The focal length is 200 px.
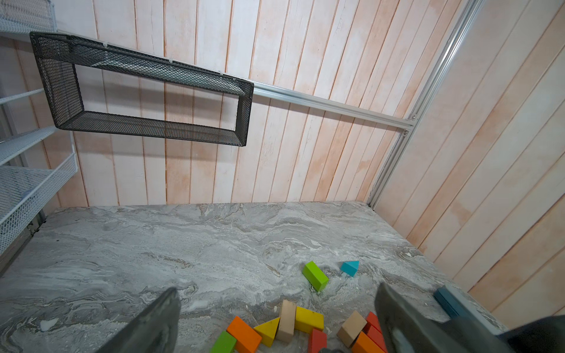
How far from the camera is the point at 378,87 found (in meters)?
0.718

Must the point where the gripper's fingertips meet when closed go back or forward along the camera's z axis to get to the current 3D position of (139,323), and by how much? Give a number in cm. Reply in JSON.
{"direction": "back", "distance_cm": 2.5}

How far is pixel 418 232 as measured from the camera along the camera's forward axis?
80.4cm

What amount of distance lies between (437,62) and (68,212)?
1.262 meters

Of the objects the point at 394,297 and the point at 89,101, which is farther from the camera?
the point at 89,101

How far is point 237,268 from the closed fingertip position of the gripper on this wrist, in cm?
42.0

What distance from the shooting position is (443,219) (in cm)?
72.9

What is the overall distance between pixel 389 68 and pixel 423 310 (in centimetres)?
70.8

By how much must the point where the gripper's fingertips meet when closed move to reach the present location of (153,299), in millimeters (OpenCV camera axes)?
(-239, 162, 284)

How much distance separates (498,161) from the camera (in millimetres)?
611

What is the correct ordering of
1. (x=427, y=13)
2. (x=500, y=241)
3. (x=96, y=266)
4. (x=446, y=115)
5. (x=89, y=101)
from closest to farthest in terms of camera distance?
(x=96, y=266) < (x=89, y=101) < (x=500, y=241) < (x=427, y=13) < (x=446, y=115)

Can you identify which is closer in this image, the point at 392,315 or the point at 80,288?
the point at 392,315

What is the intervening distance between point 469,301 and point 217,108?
0.885 meters

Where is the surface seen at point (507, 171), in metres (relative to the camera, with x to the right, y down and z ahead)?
(0.694, -0.025, 0.594)

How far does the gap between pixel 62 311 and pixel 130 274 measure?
100mm

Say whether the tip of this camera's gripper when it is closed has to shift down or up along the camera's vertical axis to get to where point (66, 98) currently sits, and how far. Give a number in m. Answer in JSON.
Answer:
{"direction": "up", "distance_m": 0.195}

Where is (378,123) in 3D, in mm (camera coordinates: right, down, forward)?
(409, -216, 795)

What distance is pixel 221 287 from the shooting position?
16.91 inches

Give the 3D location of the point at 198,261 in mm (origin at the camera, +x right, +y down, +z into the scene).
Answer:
(-186, 179, 467)

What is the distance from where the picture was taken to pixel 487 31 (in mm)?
641

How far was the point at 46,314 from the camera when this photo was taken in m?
0.324

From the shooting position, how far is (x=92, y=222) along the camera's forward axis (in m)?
0.491

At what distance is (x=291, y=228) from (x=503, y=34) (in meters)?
0.867

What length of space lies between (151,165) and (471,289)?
42.14 inches

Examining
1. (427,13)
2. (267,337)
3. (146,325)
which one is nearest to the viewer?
(146,325)

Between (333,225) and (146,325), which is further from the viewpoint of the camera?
(333,225)

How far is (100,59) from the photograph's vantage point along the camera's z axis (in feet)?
1.057
